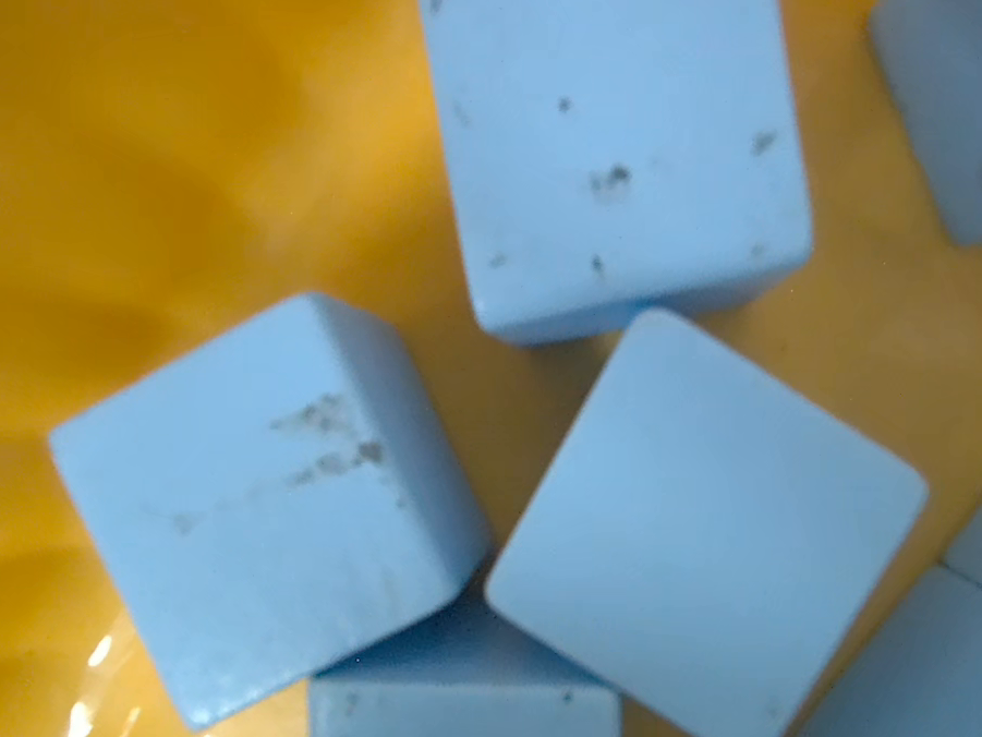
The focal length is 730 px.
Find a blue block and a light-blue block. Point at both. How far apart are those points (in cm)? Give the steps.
Blue block: at (268, 488), depth: about 6.7 cm
Light-blue block: at (603, 39), depth: about 6.2 cm
Offset in the image plane: about 4.7 cm
Depth offset = 6.7 - 6.2 = 0.5 cm
Distance = sqrt(offset in the image plane^2 + depth offset^2) = sqrt(4.7^2 + 0.5^2) = 4.7 cm
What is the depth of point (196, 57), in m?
0.080
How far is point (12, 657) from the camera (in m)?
0.098
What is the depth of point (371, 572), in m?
0.068
